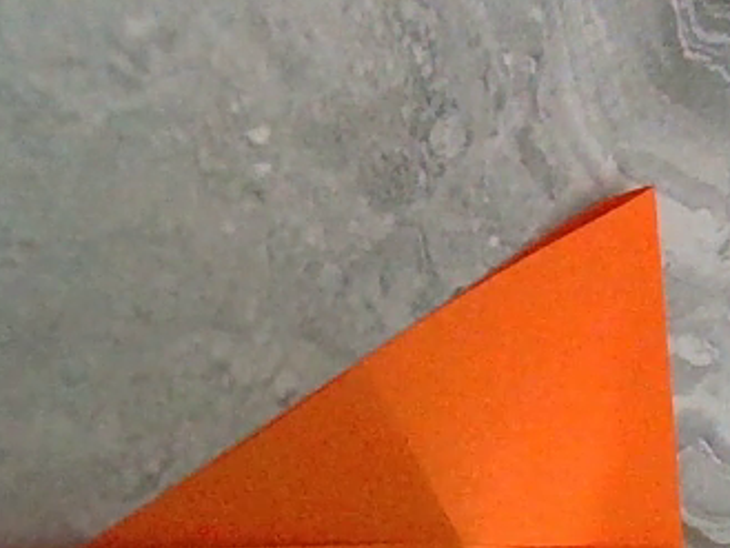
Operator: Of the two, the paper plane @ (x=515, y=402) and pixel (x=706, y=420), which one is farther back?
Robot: That would be pixel (x=706, y=420).
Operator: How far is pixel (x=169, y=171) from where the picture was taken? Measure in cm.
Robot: Around 5.9 cm.
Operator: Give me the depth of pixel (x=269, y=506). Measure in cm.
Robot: About 7.1 cm from the camera.
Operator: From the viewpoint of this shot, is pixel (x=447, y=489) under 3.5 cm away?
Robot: no
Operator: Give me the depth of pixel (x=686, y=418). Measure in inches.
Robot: That's 4.4 in.
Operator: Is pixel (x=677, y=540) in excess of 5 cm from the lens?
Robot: yes
